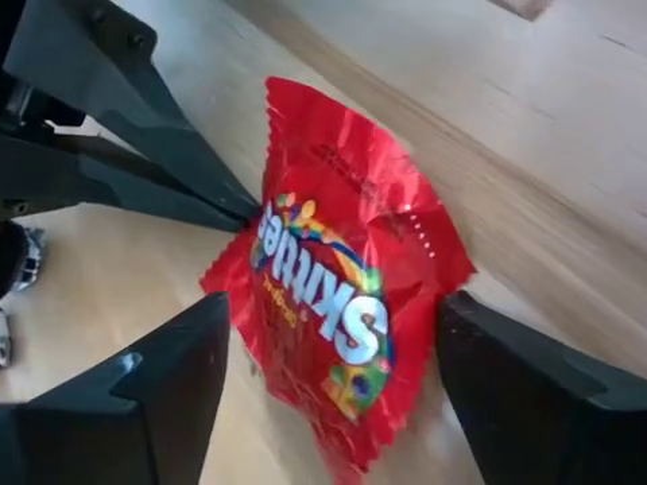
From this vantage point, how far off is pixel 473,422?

roughly 90 millimeters

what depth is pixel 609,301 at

roughly 95 millimeters

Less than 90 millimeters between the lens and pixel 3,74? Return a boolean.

false

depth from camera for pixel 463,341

roughly 94 millimeters

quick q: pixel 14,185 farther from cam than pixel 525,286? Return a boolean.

true

